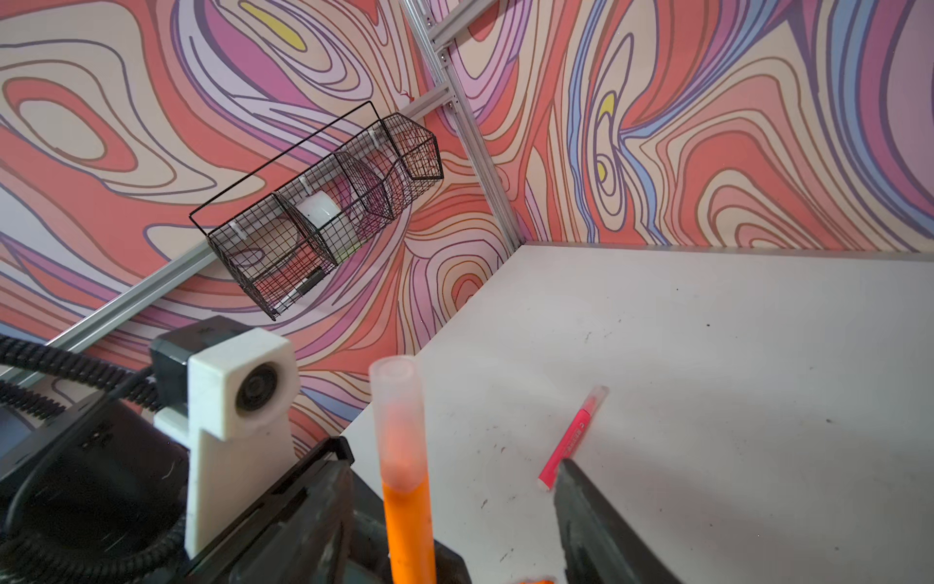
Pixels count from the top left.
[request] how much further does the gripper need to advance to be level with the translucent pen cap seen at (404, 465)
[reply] 0.3 inches
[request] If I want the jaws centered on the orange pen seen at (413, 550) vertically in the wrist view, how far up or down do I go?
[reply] down by 0.9 inches
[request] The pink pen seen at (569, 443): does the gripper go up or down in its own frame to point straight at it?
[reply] down
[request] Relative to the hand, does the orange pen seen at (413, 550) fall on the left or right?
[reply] left
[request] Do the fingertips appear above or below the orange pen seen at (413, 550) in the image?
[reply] above
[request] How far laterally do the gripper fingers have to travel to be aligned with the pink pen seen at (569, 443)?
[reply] right by 5.4 inches
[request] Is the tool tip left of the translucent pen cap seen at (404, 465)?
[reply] no
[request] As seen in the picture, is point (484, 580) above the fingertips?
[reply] no
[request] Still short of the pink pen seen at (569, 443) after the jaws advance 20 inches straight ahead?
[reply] no
